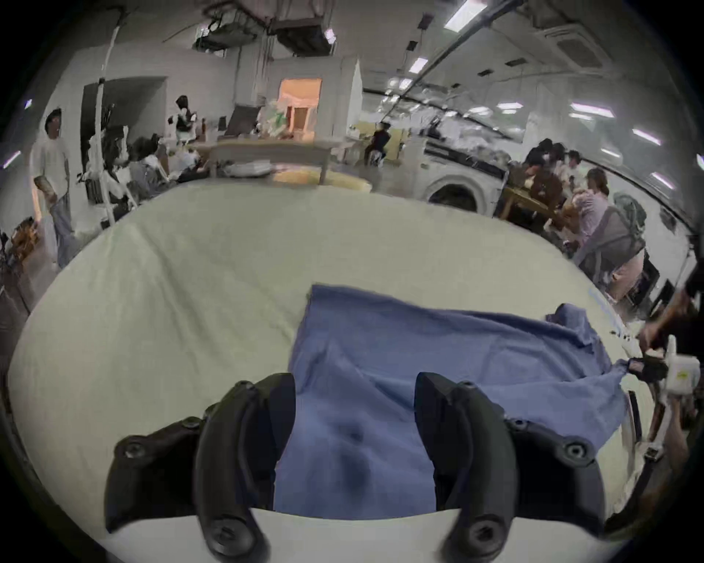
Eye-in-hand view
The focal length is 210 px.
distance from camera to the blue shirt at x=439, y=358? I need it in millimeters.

Its depth is about 217 mm.

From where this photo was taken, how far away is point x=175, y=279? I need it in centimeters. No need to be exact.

Around 25 cm.

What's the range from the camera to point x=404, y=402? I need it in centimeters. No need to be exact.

It's 17 cm away.

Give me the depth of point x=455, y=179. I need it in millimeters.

Around 1016 mm.

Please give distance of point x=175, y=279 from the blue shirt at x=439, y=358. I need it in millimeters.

About 387 mm apart.

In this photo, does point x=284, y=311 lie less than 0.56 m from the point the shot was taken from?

yep

